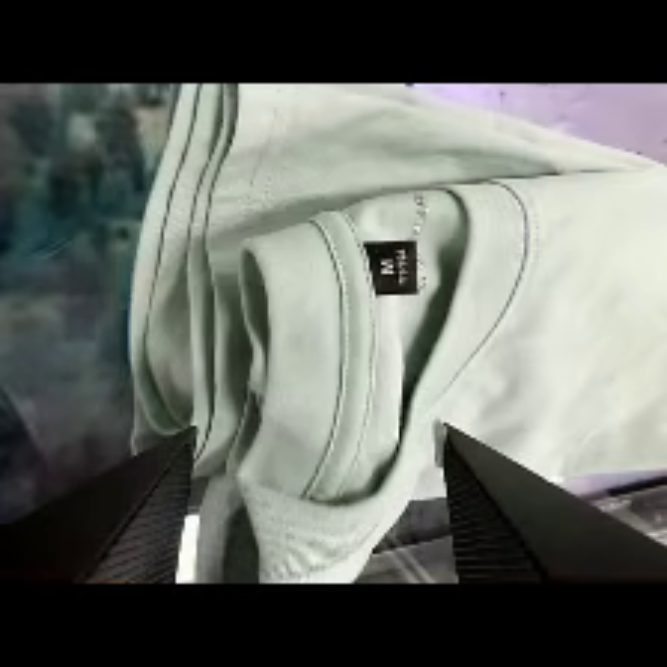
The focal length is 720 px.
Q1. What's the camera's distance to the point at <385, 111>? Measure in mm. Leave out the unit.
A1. 253

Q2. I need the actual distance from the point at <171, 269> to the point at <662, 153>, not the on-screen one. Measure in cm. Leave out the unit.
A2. 23.1

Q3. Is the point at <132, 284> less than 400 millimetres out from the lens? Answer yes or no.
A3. Yes.

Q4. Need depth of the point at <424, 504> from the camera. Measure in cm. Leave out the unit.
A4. 34.9

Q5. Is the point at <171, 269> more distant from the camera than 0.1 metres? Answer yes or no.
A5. Yes.

